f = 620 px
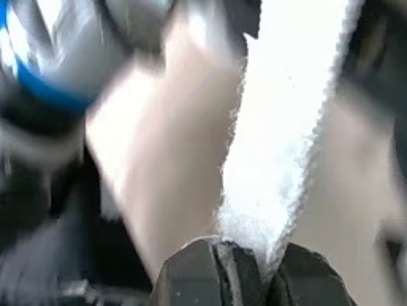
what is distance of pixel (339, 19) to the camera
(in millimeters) 71 millimetres.
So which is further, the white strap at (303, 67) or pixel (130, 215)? Pixel (130, 215).
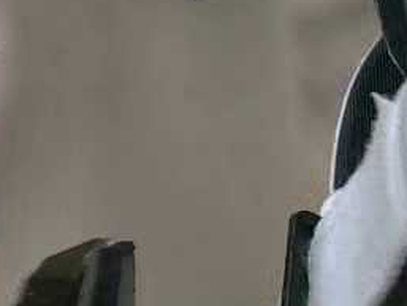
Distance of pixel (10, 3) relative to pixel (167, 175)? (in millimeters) 113 millimetres.
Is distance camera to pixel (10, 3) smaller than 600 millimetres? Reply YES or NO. YES.
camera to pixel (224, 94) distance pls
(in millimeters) 195 millimetres.
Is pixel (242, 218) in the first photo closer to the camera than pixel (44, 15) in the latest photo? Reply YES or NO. YES.
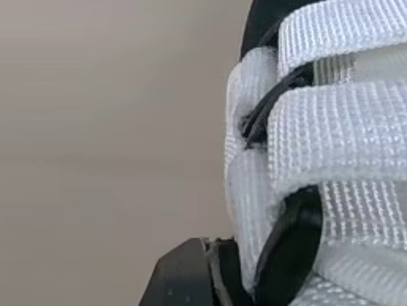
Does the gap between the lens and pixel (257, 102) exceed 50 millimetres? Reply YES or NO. YES.
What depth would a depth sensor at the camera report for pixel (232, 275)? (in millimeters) 72 millimetres.
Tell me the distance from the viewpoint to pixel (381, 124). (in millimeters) 71 millimetres.
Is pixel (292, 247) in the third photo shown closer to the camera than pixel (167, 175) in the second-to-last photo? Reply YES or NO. YES.
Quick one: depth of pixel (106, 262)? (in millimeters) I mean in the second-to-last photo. 83 millimetres.
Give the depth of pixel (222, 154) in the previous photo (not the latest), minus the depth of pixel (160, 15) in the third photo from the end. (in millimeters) -51 millimetres.
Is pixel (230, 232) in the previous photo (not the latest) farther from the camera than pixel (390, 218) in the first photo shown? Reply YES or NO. NO.
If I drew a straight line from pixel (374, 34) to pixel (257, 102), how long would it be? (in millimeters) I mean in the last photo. 17 millimetres.
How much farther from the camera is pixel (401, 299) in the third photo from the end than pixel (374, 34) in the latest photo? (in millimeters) 119 millimetres.
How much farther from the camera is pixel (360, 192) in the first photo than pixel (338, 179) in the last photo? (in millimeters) 171 millimetres.
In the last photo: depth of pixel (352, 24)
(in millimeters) 84 millimetres.
